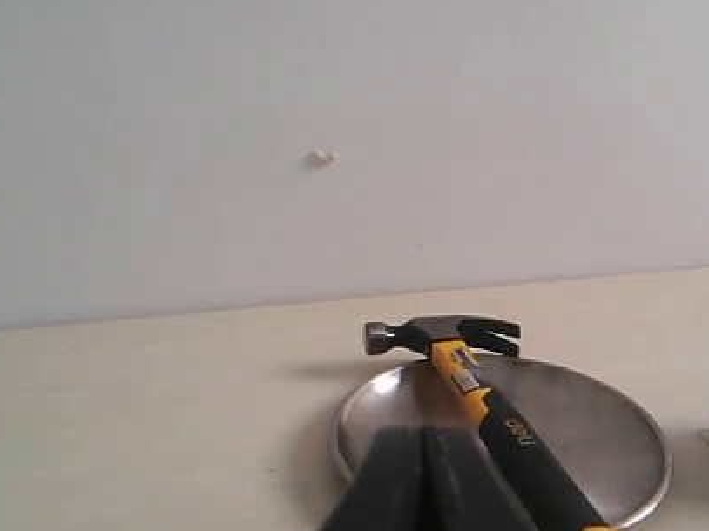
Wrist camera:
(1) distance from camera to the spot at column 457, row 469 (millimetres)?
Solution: 101 millimetres
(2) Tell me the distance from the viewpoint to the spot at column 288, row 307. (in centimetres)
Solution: 71.7 centimetres
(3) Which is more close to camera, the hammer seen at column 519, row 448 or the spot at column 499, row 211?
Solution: the hammer seen at column 519, row 448
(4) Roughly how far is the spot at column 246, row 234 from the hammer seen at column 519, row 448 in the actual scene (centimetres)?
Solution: 34.1 centimetres
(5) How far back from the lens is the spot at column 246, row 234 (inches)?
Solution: 27.1 inches
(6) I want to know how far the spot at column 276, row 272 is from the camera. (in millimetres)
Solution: 708 millimetres
